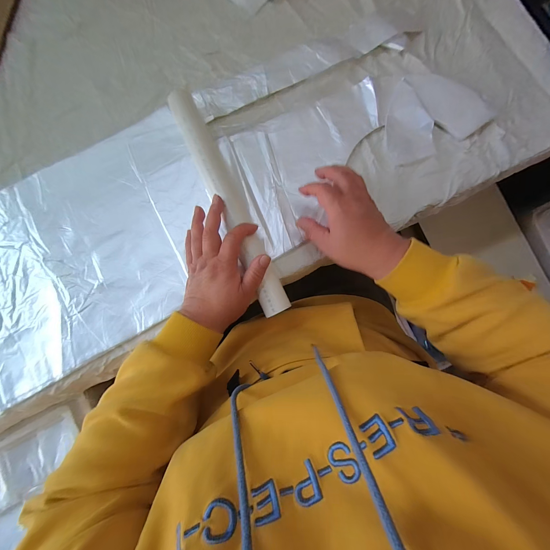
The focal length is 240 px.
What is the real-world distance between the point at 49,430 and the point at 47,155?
466 mm

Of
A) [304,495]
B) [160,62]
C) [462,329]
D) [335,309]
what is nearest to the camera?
[304,495]

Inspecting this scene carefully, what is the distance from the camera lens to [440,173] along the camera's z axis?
37.0 cm

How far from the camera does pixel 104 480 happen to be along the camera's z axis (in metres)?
0.24

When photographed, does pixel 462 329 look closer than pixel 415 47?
Yes

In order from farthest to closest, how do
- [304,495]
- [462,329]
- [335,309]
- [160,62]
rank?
1. [160,62]
2. [335,309]
3. [462,329]
4. [304,495]

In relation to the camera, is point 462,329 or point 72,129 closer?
point 462,329

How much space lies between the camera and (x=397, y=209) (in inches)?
14.67

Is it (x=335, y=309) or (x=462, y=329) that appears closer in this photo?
(x=462, y=329)

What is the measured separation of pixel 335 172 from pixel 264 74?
0.741 feet

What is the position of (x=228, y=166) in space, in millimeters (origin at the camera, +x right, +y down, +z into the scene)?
(-71, -166, 372)

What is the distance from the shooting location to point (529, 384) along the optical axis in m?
0.20

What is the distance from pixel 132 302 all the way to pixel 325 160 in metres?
0.36

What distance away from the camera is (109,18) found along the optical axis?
421mm

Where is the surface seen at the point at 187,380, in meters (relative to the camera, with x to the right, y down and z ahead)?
(-0.098, 0.118, 0.273)

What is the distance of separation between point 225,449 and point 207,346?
0.392 ft

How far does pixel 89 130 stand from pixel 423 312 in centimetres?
56.0

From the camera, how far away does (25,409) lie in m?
0.37

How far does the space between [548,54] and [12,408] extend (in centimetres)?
95.9

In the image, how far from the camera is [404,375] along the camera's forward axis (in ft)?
0.72

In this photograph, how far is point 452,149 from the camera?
0.37m

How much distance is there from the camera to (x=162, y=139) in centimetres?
38.5

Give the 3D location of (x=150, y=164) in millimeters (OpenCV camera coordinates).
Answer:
(-195, -173, 382)
